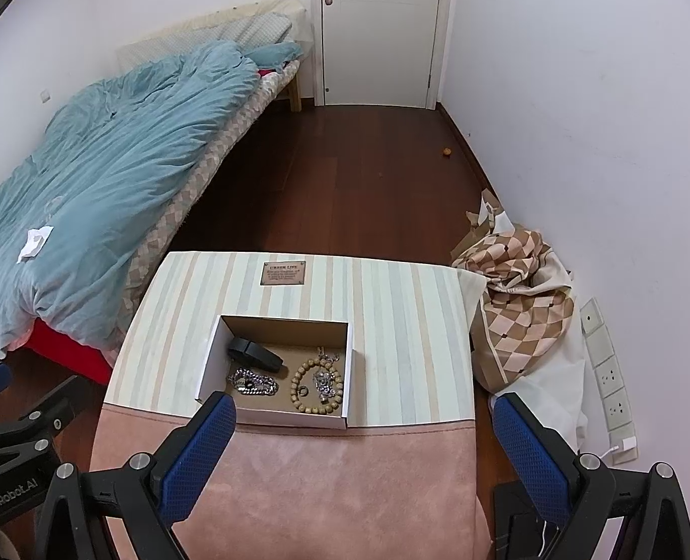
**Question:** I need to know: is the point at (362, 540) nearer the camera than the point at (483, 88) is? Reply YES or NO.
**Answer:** YES

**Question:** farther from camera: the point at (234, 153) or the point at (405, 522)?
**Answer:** point at (234, 153)

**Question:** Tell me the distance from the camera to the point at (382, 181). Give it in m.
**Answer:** 1.46

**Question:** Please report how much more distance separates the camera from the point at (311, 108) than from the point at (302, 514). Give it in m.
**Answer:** 1.84

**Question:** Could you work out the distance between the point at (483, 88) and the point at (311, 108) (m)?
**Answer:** 1.33

